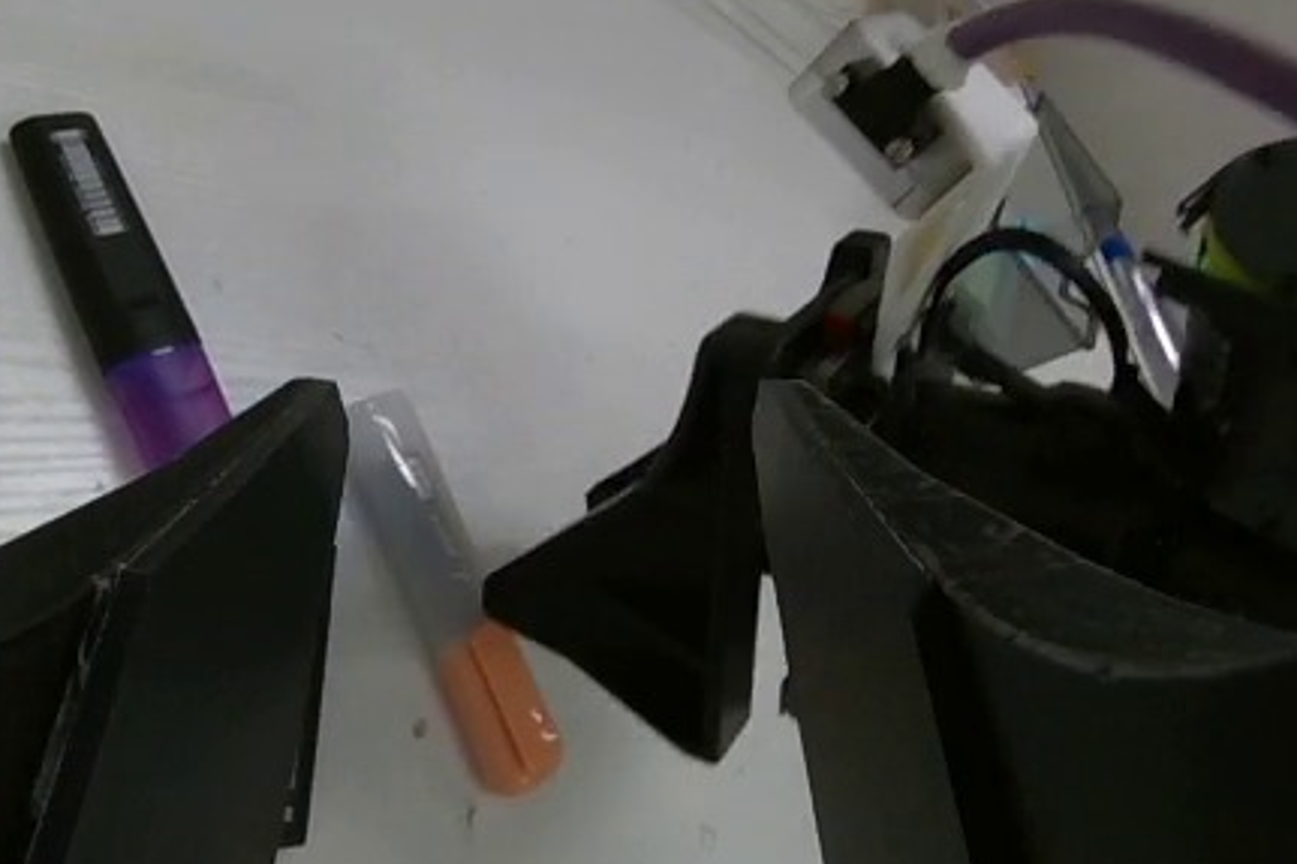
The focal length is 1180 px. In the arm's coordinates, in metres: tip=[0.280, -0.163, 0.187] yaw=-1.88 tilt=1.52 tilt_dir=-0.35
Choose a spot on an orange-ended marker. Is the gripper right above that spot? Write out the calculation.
Orange-ended marker: pixel (398, 489)
Going straight down, the gripper lands at: (59, 712)
Error right in the image ≈ 0.073 m
Error up in the image ≈ 0.073 m
Image right, in the arm's axes = (cos(yaw), sin(yaw)) = (cos(-1.88), sin(-1.88)) = (-0.304, -0.953)
Image up, in the arm's axes = (-sin(yaw), cos(yaw)) = (0.953, -0.304)
Move = error right × image right + error up × image up = 0.073 × (-0.304, -0.953) + 0.073 × (0.953, -0.304) = (0.047, -0.092) m
Target = tip + move = (0.280, -0.163) + (0.047, -0.092) = (0.327, -0.255) m
Length of the move = √(0.047² + (-0.092)²) = 0.103 m
Lined up (within 0.02 m)? 0.103 ≥ 0.02, so no
